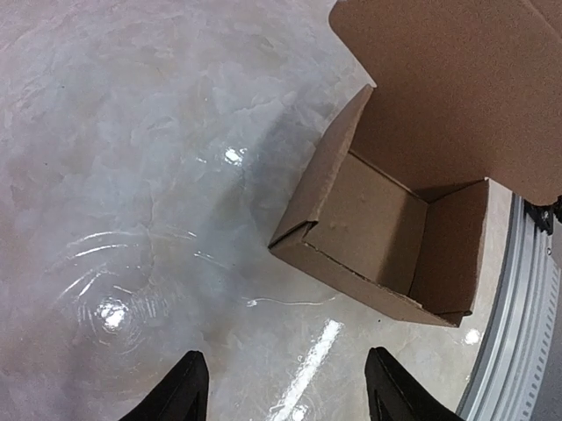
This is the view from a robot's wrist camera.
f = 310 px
1. Less than 22 cm from the camera: is that where the spot at pixel [227, 274] is? (Y/N)
Y
2. From where the camera is, is the spot at pixel [391, 364] the more distant one compared to the spot at pixel [214, 112]? (Y/N)
N
3. How far from the camera would you say the spot at pixel [190, 327] is? In centimetres, please.
15.7 cm
4. The spot at pixel [324, 209] — depth? In centimetres, please.
20.6 cm
5. Work out how far the spot at pixel [359, 76] is from the camera's viewpoint. In centimetres, please.
26.5 cm
